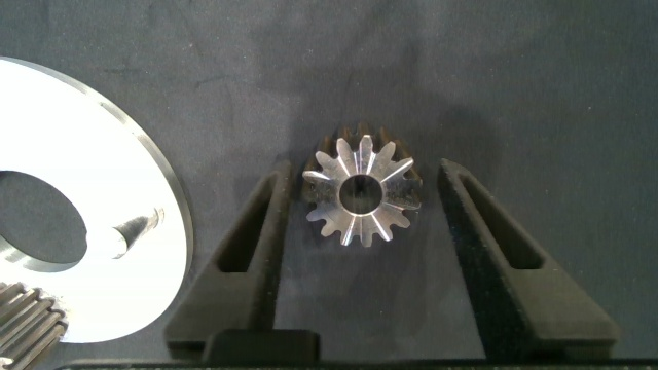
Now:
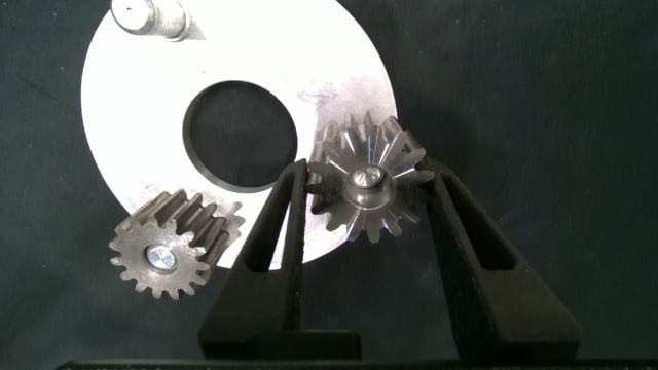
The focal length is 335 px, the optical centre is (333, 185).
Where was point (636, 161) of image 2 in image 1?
[462, 139]
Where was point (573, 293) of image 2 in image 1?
[461, 295]
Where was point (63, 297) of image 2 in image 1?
out of view
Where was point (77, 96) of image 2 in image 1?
out of view
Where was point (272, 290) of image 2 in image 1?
on the gripper
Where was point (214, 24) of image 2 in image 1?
out of view
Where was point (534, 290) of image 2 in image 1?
on the gripper
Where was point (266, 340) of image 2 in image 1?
on the gripper
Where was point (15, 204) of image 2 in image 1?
out of view
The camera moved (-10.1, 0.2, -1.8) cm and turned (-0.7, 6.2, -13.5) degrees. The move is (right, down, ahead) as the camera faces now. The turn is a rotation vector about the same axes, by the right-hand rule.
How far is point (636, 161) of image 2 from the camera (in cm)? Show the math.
Match in image 1: (462, 139)
Lens distortion: small
Corrected for the turn = (462, 139) rotated by (0.7, -6.2, 13.5) degrees = (430, 163)
Shift in x = 430 - 636 = -206 px
Pixels from centre = 430 - 333 = 97 px
Depth = (focal length * move right - pixels from centre * move ahead) / shift = (335 * (-10.1) - 97 * (-1.8)) / (-206) = (-3383.5 - (-174.6)) / (-206) = -3208.9 / (-206) = 15.6 cm
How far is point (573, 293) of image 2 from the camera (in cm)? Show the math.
Match in image 1: (461, 295)
Lens distortion: small
Corrected for the turn = (461, 295) rotated by (0.7, -6.2, 13.5) degrees = (394, 309)
Shift in x = 394 - 573 = -179 px
Pixels from centre = 394 - 333 = 61 px
Depth = (focal length * move right - pixels from centre * move ahead) / shift = (335 * (-10.1) - 61 * (-1.8)) / (-179) = (-3383.5 - (-109.8)) / (-179) = -3273.7 / (-179) = 18.3 cm
